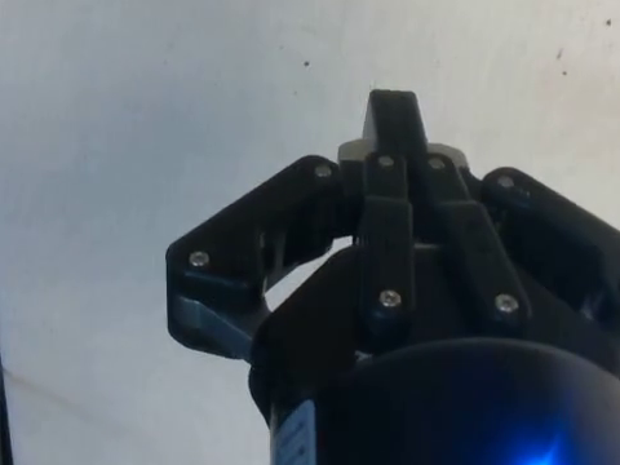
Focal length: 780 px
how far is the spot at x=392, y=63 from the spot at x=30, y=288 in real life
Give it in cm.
About 27.6cm, straight-line.
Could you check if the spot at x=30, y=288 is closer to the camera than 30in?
Yes.
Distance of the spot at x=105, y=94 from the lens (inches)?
15.8in.
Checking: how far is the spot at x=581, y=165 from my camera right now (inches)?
15.7in from the camera.
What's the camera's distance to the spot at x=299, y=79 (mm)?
Close to 385mm.
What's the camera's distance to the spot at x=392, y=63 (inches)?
It's roughly 14.7in from the lens.
